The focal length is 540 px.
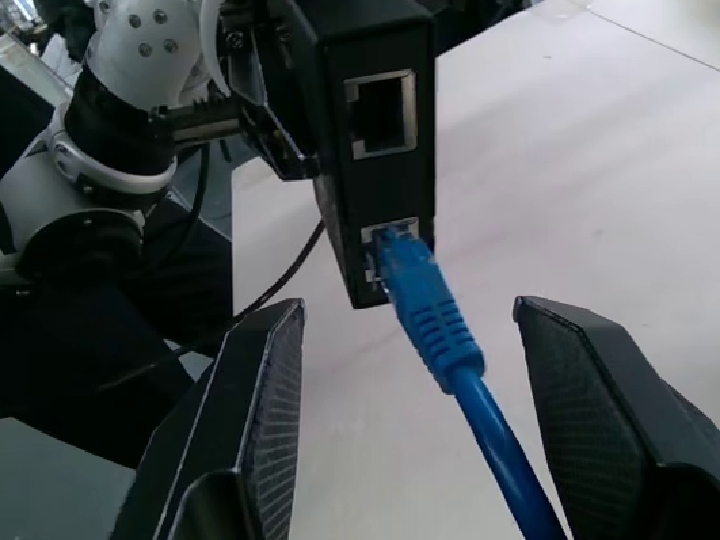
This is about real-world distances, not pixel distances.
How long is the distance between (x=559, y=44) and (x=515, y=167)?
0.178m

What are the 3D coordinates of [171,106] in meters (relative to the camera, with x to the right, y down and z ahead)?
(-0.087, -0.075, 0.250)

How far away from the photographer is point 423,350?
91 mm

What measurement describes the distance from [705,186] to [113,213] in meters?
0.317

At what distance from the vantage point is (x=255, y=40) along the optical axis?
0.489 ft

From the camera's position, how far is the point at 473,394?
3.14 inches

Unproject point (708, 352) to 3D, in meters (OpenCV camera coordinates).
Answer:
(0.148, 0.035, 0.222)

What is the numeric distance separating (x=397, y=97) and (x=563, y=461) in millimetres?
73

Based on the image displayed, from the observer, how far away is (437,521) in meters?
0.224

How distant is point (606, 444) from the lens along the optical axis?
0.066 metres

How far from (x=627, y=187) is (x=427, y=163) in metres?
0.251

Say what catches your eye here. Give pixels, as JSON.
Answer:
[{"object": "blue cable", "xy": [444, 342]}]

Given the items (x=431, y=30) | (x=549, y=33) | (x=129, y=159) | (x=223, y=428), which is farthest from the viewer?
(x=549, y=33)

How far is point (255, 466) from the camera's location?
0.060 metres

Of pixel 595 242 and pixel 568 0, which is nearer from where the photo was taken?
pixel 595 242

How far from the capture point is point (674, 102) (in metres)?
0.355

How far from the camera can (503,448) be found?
7.4 cm

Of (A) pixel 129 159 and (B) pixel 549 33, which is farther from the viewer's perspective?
(B) pixel 549 33
